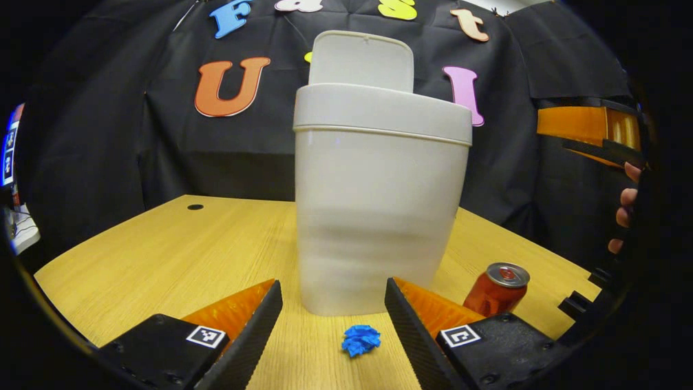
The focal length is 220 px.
Comparing how far the point at (420,259) and the point at (322,38) are from the camera, the farther is the point at (322,38).
Seen from the camera, the point at (442,231) lies at a depth of 213mm.
A string stretched from the point at (442,231) to the point at (420,259) would measure 41mm.
The point at (165,107) and the point at (185,140) sit about 220mm from each other.
The picture puts the point at (185,140) at a depth of 649mm.
The point at (165,107) sits 597mm from the camera.
